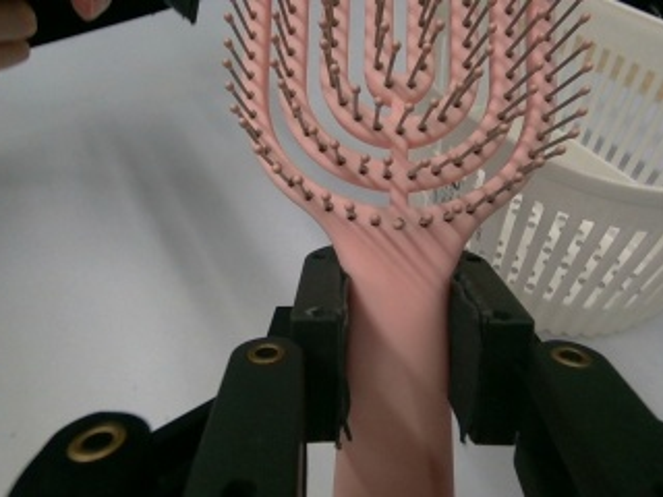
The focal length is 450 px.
Of the basket at column 655, row 206 and the spot at pixel column 114, row 195, the camera is closer to the basket at column 655, row 206.
Judging by eye, the pink hairbrush at column 394, row 156 is eight centimetres from the camera.
The image puts the spot at pixel column 498, row 222 at a depth of seventeen centimetres.
The 3D distance between the basket at column 655, row 206 and the pink hairbrush at column 394, row 156 comes to ten centimetres.
As for the spot at pixel column 599, row 315 and the spot at pixel column 465, row 56, the farther away is the spot at pixel column 599, row 315.
